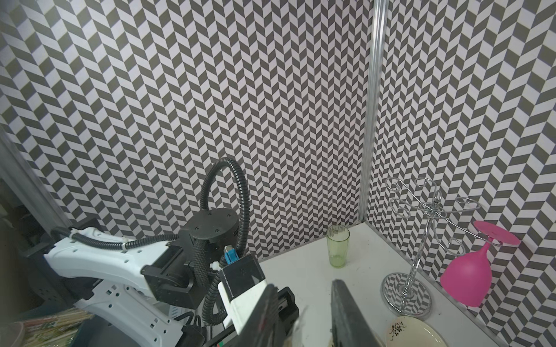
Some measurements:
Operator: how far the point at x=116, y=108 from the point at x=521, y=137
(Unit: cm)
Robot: Around 89.4 cm.
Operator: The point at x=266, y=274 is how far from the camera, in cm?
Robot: Around 73.2 cm.
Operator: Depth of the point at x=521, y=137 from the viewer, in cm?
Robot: Around 38.0 cm.
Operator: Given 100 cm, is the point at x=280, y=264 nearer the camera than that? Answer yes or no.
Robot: Yes.
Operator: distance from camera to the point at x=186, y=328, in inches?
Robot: Around 17.6 in.
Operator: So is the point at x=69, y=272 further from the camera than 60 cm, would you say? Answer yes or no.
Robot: No.
